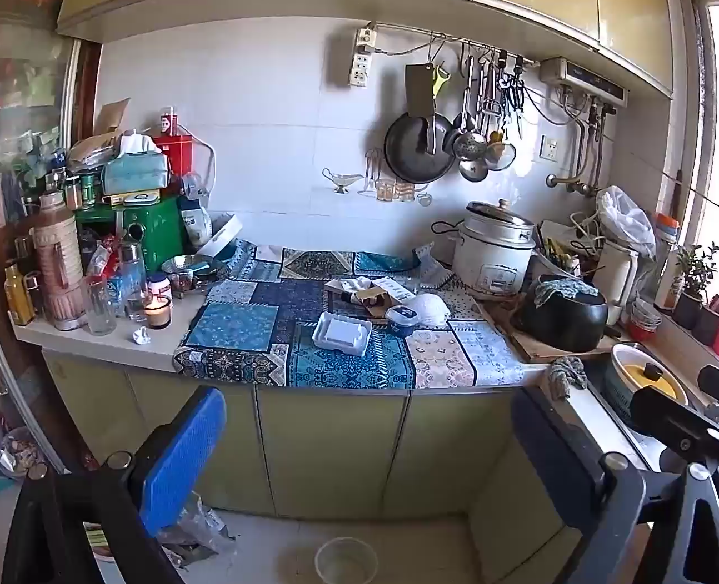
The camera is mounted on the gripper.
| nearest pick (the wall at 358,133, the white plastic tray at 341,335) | the white plastic tray |
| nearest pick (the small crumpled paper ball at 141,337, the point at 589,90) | the small crumpled paper ball at 141,337 |
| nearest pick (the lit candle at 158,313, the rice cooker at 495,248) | the lit candle |
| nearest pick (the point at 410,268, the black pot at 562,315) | the black pot at 562,315 |
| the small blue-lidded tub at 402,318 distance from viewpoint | 824 millimeters |
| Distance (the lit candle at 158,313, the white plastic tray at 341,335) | 447 millimeters |
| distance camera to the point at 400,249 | 1214 millimeters |
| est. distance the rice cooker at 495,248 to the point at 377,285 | 372 millimeters |
